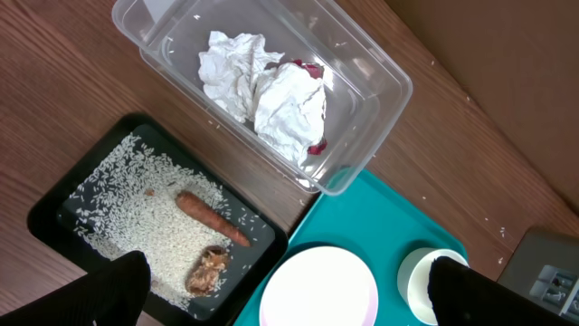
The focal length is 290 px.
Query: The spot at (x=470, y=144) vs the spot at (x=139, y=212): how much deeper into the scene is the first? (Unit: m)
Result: 0.137 meters
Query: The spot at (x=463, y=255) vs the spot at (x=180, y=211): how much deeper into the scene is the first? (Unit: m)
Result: 0.115 meters
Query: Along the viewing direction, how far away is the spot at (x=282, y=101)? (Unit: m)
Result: 0.383 meters
